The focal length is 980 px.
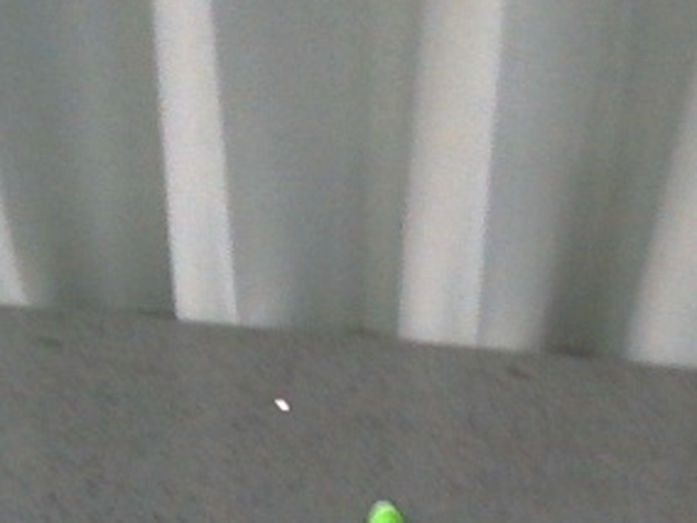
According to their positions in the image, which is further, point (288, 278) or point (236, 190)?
point (288, 278)

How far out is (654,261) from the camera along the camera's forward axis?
0.590 m

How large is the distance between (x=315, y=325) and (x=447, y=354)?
0.097 metres

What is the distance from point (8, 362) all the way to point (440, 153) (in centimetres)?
28.0

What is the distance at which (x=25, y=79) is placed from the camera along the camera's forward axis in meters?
0.590

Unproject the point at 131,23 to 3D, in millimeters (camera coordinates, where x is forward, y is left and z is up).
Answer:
(573, 121, 132)

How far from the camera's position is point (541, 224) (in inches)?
22.73

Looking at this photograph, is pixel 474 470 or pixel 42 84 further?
pixel 42 84

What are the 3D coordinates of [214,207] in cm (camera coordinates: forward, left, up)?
(58.7, 7.8, 3.0)

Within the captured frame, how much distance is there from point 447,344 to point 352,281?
3.00 inches

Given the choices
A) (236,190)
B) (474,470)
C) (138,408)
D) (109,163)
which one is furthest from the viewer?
(109,163)

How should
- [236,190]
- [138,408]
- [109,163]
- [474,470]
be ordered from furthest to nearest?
[109,163], [236,190], [138,408], [474,470]

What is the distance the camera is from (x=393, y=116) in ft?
1.898

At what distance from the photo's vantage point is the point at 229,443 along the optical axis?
1.696 feet

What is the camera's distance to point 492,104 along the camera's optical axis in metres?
0.534

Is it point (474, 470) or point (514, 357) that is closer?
point (474, 470)

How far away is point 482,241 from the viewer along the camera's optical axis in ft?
1.871

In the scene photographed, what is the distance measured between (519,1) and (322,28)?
0.114 meters

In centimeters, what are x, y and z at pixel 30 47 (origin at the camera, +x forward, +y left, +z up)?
(58.5, 18.2, 12.1)

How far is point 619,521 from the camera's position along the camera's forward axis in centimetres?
47.0

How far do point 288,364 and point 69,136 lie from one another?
194 mm

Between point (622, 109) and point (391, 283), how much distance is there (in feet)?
0.570

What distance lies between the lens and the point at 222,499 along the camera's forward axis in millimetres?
474
